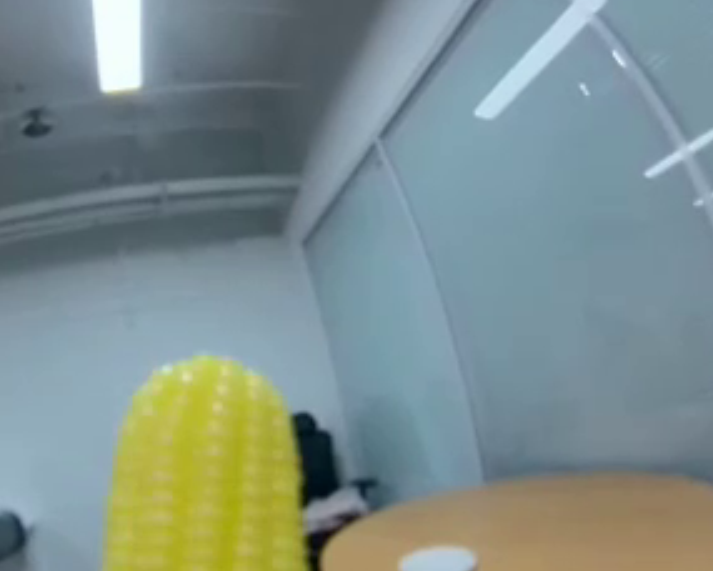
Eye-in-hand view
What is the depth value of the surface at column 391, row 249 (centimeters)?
205.2 cm
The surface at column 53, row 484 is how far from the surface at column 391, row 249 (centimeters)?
245.1 cm
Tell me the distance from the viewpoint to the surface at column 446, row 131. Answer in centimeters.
166.7 cm
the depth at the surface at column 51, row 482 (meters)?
1.556 m
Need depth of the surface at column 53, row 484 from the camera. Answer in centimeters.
155.8 cm
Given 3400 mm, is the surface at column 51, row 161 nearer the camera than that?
yes
